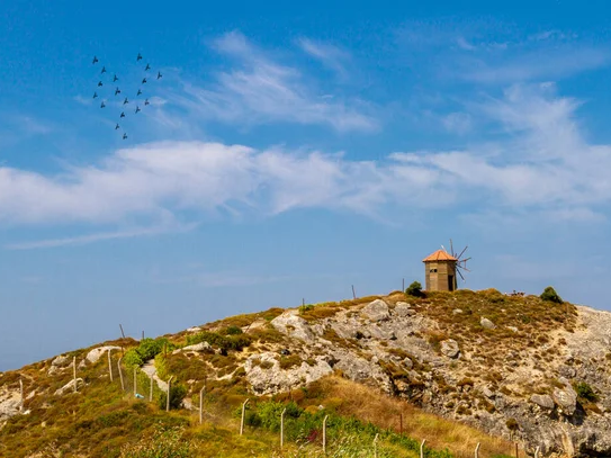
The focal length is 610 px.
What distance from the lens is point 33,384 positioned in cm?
6362

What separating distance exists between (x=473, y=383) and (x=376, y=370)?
431 inches

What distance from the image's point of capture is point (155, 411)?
4494cm

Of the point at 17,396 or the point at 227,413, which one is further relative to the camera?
the point at 17,396

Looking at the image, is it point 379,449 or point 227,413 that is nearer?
point 379,449

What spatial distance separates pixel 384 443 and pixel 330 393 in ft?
37.3

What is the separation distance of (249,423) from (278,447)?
5.53 metres

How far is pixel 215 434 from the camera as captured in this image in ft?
129

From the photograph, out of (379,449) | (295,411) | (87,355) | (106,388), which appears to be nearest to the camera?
(379,449)

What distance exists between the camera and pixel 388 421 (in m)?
47.7

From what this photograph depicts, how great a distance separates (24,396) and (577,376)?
5783 cm

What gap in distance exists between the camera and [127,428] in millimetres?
41328

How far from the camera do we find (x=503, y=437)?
5646 centimetres

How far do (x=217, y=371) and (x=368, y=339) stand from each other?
65.9 feet

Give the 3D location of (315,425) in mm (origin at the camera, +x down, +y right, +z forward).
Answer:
(13516, 697, 42052)

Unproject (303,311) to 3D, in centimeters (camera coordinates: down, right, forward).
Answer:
(984, -26, 7325)

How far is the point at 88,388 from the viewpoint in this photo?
56204 millimetres

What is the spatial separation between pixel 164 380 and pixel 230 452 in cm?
1785

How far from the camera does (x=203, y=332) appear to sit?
6488 cm

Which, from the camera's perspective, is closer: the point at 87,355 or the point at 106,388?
the point at 106,388

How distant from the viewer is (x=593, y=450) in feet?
196

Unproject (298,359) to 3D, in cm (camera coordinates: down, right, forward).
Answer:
(1197, -61, 5616)

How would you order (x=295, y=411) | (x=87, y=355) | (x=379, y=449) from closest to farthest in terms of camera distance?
(x=379, y=449) < (x=295, y=411) < (x=87, y=355)
